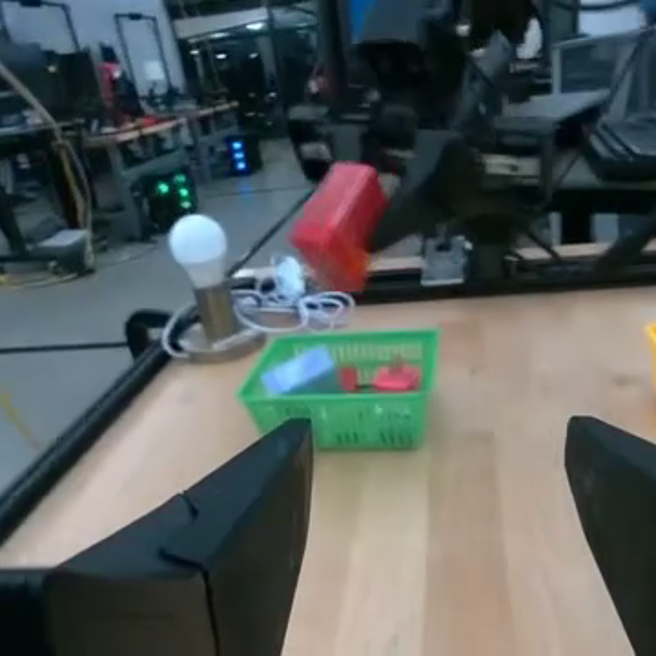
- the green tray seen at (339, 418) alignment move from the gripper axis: Left: 44 mm, down: 159 mm.
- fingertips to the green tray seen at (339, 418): 348 mm.
